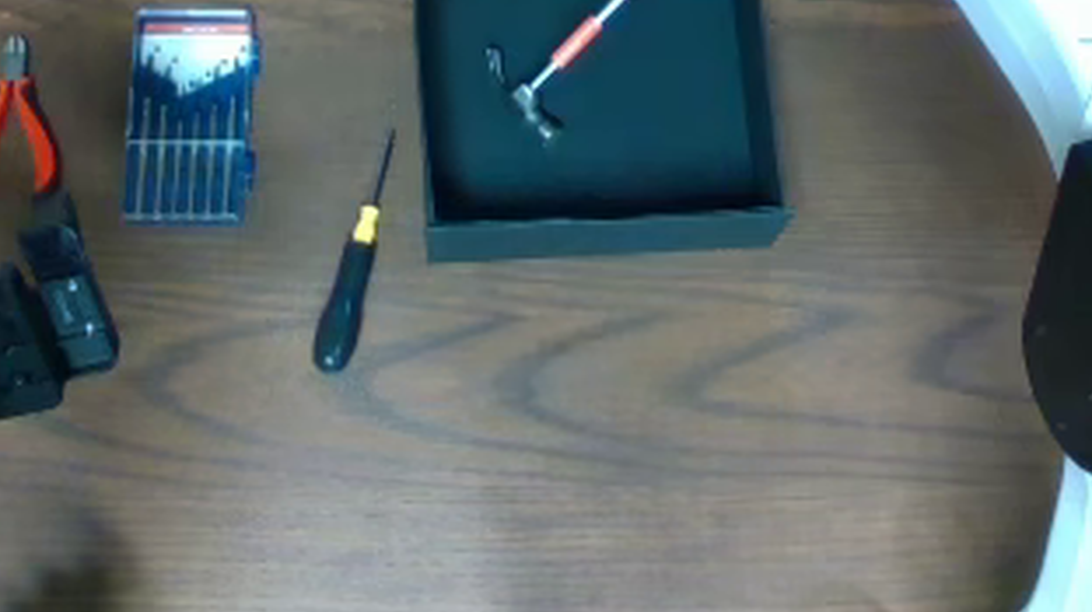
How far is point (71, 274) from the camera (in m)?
0.631
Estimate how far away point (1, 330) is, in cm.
60.9
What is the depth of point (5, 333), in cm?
61.0
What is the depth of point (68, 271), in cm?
63.0
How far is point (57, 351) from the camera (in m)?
0.642
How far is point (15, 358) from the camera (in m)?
0.617
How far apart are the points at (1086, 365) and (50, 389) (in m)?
0.382
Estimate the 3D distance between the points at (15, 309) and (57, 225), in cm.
3.8
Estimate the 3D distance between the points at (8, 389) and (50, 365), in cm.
1.9
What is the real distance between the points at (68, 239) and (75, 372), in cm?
6.1
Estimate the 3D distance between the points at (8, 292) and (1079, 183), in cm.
38.1
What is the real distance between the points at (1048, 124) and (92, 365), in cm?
37.9
